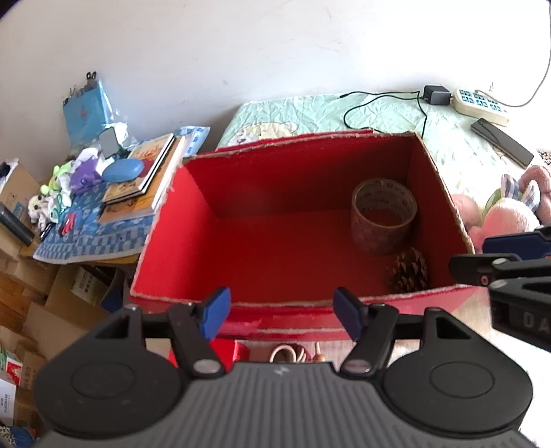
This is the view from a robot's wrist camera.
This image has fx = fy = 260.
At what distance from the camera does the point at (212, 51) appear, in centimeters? 53.3 cm
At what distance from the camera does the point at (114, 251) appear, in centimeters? 44.3 cm
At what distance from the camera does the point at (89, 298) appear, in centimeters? 102.1 cm
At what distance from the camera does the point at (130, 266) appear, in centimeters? 43.6 cm
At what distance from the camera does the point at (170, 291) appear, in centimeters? 26.1 cm
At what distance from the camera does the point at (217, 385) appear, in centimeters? 5.2 cm
